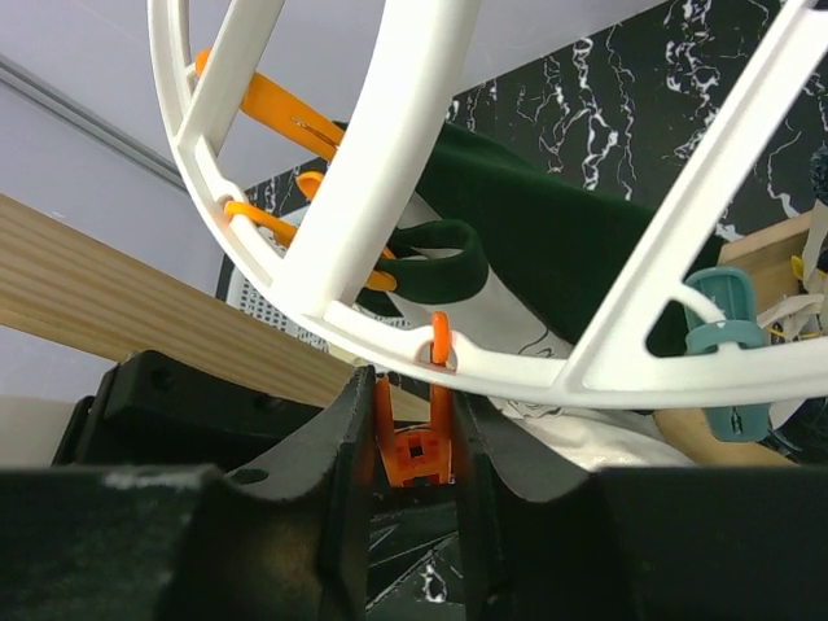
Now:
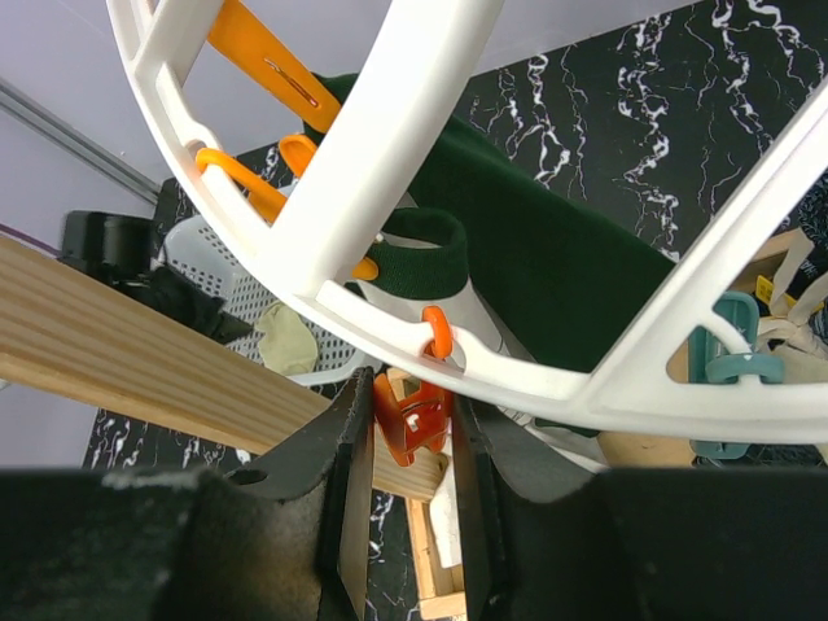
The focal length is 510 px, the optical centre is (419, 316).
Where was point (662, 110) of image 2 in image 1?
[713, 81]
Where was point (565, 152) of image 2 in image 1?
[613, 133]
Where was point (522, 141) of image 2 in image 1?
[569, 127]
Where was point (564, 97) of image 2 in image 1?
[610, 79]
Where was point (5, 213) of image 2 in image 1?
[108, 234]
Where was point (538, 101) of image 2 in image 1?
[584, 85]
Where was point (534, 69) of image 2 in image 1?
[579, 53]
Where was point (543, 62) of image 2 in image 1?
[588, 46]
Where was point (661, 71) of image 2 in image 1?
[711, 41]
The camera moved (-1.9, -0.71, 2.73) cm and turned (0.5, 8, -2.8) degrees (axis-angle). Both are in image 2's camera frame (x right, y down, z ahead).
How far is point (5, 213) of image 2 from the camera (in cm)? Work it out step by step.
Match in image 1: (108, 234)
Lens distortion: small
Corrected for the turn = (108, 234) rotated by (-0.5, -8, 2.8) degrees = (6, 212)
Disparity in x = 6 - 5 = 1 px, too small to triangulate
Depth by eye: about 75.3 cm
